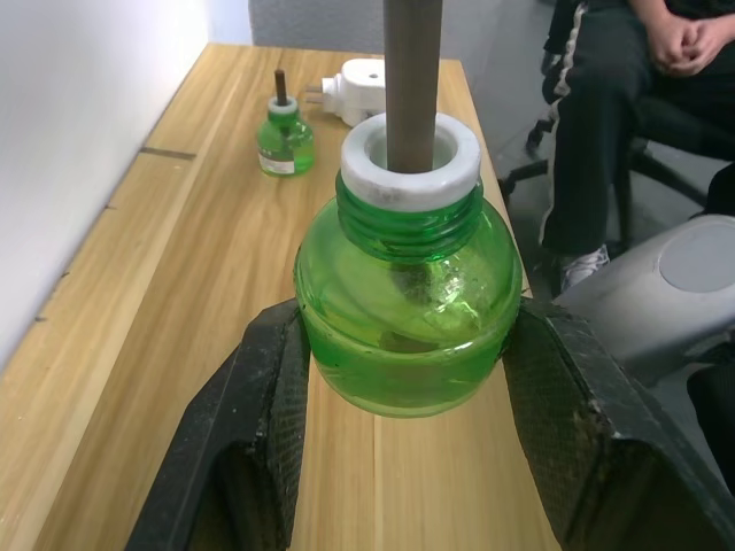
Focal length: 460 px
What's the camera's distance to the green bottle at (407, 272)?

7.5 centimeters

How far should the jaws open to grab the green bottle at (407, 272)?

4.1 centimeters

